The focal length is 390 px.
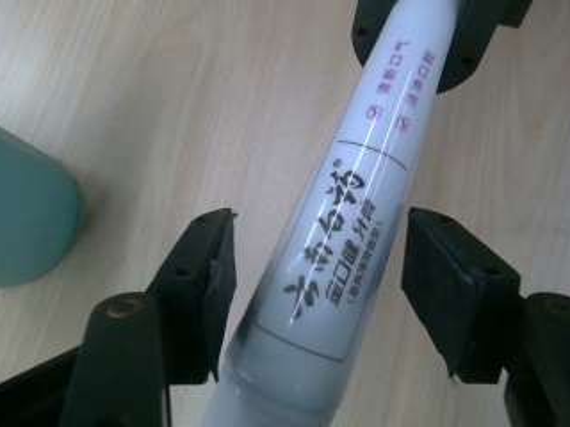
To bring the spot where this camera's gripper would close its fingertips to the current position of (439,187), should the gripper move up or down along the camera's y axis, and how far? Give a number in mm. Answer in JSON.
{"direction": "up", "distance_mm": 19}

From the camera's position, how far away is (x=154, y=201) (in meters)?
0.19

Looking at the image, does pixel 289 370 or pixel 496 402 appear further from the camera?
pixel 496 402

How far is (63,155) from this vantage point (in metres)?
0.20

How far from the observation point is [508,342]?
67mm

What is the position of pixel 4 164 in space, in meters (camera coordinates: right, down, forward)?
(-0.107, -0.019, 0.145)

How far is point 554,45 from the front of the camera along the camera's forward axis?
0.17m

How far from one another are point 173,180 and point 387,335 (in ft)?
0.39

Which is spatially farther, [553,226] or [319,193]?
[553,226]

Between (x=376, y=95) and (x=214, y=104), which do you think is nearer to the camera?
(x=376, y=95)

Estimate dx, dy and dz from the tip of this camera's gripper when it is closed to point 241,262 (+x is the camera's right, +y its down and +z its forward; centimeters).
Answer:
(-2.9, 1.5, 6.1)

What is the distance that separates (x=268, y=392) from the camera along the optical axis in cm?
6.7

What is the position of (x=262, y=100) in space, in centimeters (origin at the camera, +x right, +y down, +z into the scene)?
(-1.1, -5.5, 18.8)

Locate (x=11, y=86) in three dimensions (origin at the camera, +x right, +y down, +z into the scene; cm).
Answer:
(-15.2, -7.1, 21.2)

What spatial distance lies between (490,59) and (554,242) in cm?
8.6

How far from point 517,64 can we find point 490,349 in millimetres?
154

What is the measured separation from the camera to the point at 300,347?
69mm

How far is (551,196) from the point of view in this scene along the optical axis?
159mm

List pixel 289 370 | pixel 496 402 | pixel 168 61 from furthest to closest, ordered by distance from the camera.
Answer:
pixel 168 61 → pixel 496 402 → pixel 289 370

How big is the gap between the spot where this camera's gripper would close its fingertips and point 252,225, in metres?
0.07

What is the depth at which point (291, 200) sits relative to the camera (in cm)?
17.7

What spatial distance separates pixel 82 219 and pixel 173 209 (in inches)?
1.88

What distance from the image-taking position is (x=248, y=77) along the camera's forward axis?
0.19 m

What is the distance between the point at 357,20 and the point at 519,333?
0.09m

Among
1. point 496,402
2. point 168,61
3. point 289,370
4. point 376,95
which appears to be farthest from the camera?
point 168,61

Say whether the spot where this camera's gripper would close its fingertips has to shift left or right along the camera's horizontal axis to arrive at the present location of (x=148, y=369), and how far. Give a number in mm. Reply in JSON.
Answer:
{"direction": "left", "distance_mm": 28}

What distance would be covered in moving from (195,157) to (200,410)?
4.52 inches
